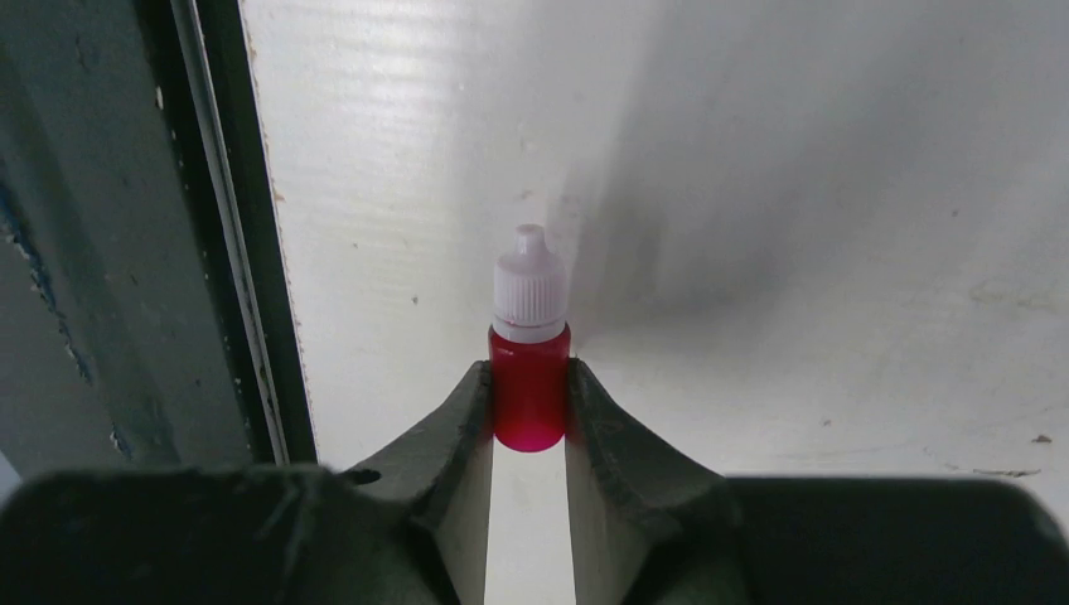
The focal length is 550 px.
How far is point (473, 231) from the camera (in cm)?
14.8
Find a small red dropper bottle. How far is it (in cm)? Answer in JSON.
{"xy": [528, 330], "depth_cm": 12.4}
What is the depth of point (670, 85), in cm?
11.9
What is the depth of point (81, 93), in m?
0.142
